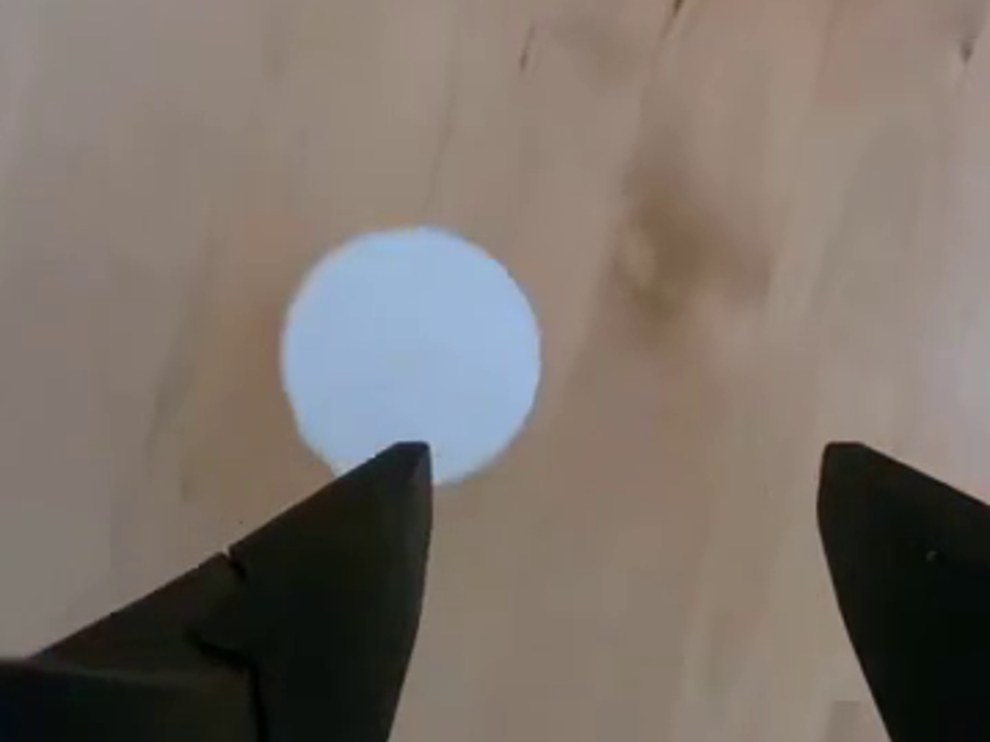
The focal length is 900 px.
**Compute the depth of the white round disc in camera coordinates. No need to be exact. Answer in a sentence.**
The estimated depth of the white round disc from the camera is 15 cm.

